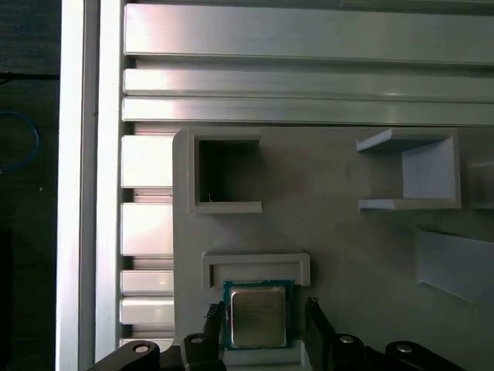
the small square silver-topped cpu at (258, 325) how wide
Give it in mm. ~30 millimetres
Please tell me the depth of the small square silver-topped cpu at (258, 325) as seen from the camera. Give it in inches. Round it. ~6 inches
